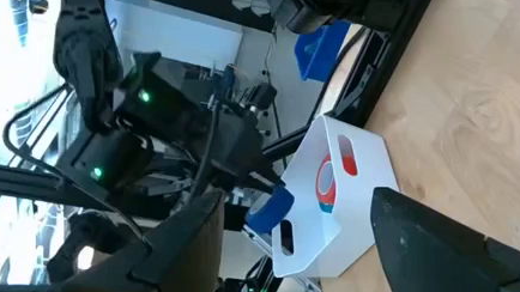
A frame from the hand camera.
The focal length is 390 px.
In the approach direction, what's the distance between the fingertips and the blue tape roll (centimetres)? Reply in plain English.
Close to 34.9cm.

